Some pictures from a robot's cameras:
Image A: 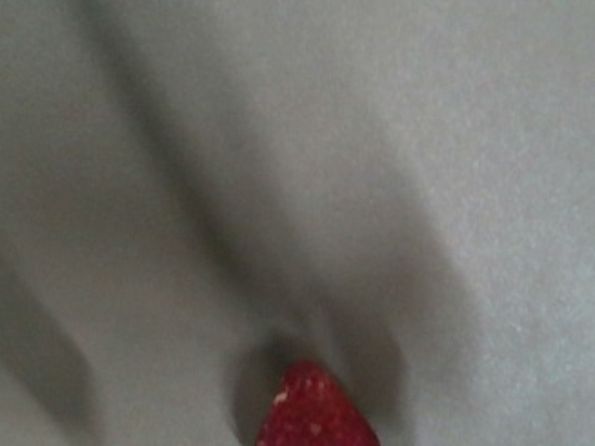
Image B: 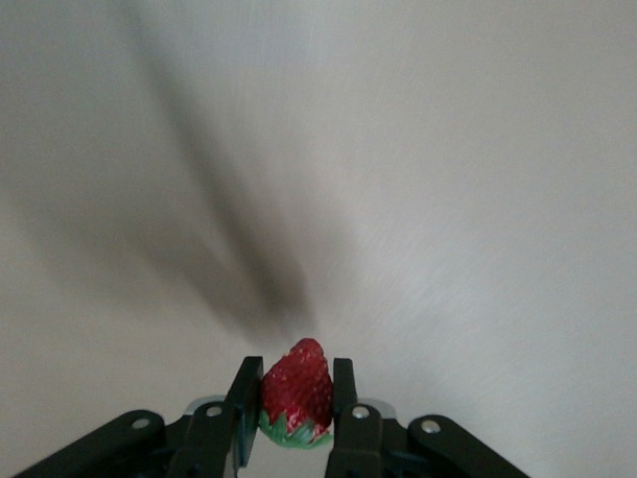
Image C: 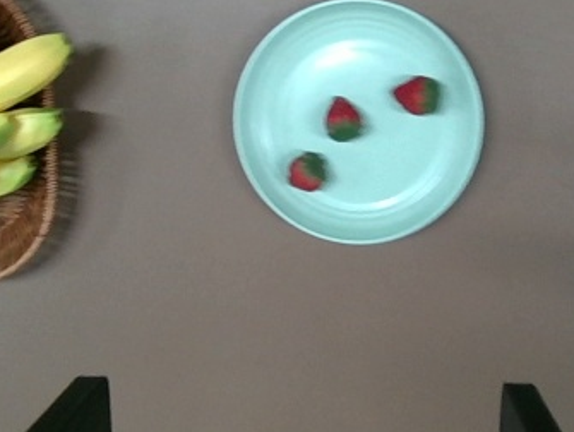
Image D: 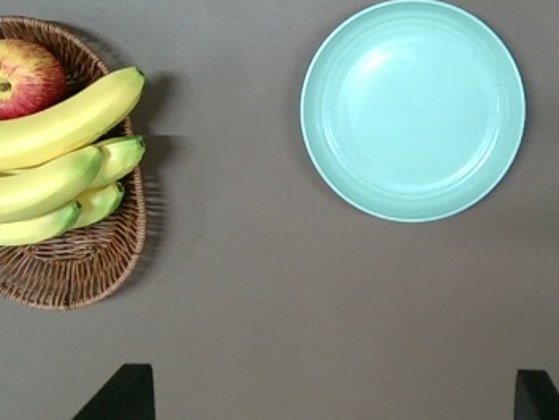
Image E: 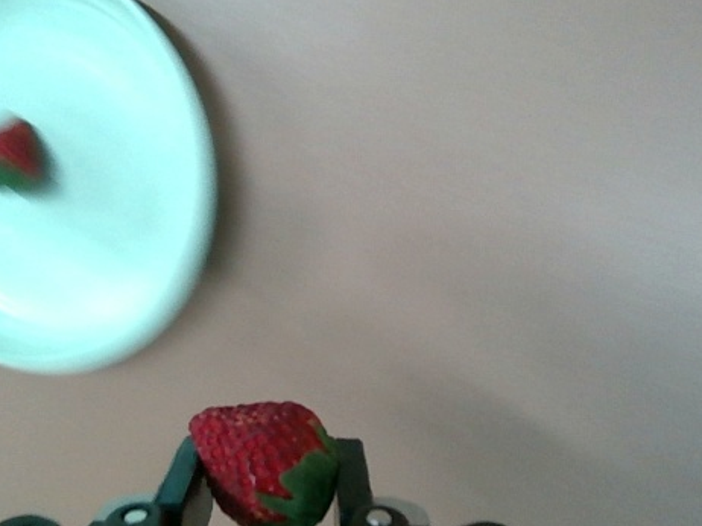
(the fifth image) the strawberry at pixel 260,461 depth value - 13 cm
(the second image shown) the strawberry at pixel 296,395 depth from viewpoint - 13 cm
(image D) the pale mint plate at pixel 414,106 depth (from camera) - 55 cm
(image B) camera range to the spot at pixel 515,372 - 20 cm
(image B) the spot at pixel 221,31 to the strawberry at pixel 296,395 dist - 14 cm
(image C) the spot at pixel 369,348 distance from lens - 60 cm
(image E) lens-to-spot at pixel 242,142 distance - 28 cm
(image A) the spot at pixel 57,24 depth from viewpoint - 15 cm
